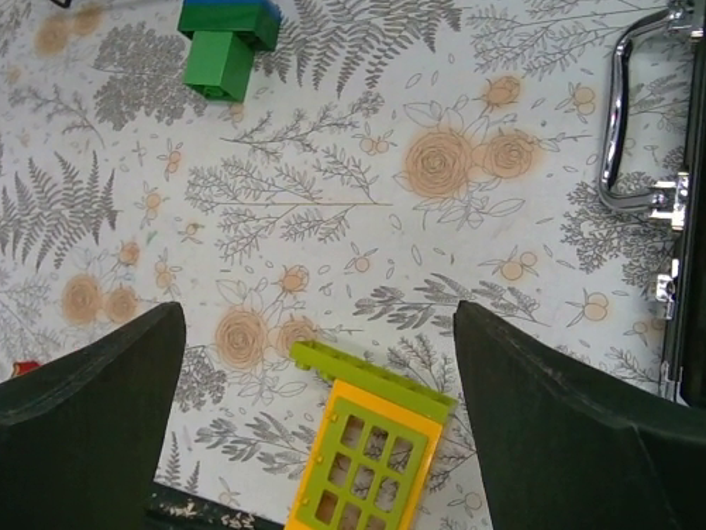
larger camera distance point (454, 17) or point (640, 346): Point (454, 17).
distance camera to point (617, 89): 299 mm.
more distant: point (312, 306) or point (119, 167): Point (119, 167).
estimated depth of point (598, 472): 75 mm.
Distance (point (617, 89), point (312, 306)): 214 mm.
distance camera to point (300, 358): 320 mm.
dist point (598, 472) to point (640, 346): 247 mm.
